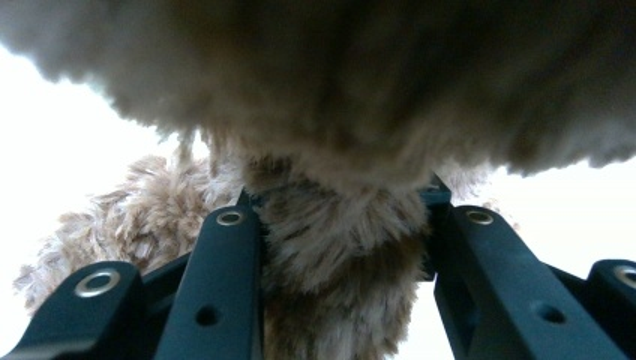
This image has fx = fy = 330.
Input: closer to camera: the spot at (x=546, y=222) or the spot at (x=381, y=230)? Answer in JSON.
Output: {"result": "spot at (x=381, y=230)"}
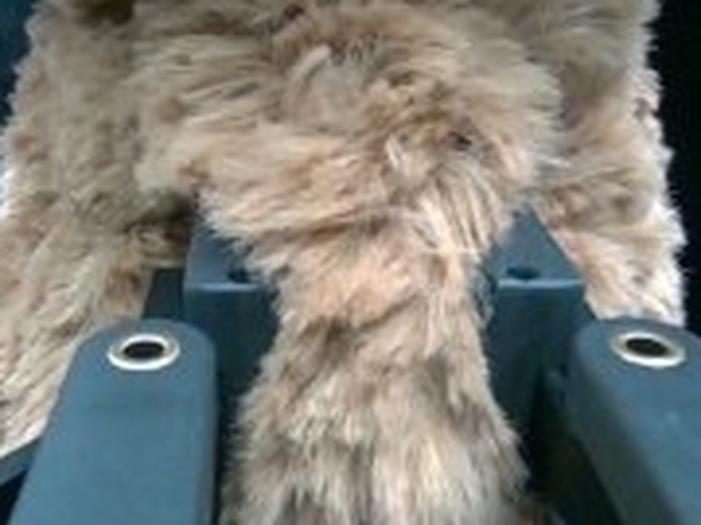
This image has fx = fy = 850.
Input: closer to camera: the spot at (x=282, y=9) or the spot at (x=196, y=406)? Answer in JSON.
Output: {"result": "spot at (x=196, y=406)"}
